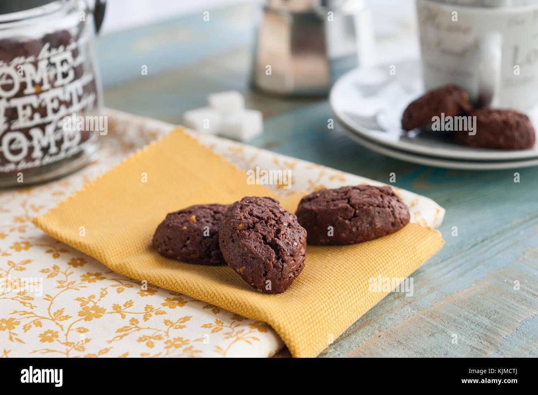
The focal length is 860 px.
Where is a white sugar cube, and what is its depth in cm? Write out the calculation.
Position in the image: (242, 125)
Edge pixels: (220, 130), (263, 120)
Apparent size = √((263 - 220)² + (130 - 120)²) = 44 px
Physical size ≈ 2.9 cm
Depth = focal length · physical size / apparent size = 860 · 2.9 / 44 = 56.7 cm
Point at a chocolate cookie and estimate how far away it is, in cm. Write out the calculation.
Position in the image: (351, 214)
Edge pixels: (297, 219), (408, 210)
Apparent size = √((408 - 297)² + (219 - 210)²) = 111 px
Physical size ≈ 5.3 cm
Depth = focal length · physical size / apparent size = 860 · 5.3 / 111 = 41.1 cm
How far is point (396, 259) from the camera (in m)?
0.398
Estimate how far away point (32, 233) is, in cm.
44.5
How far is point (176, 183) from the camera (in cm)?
47.9
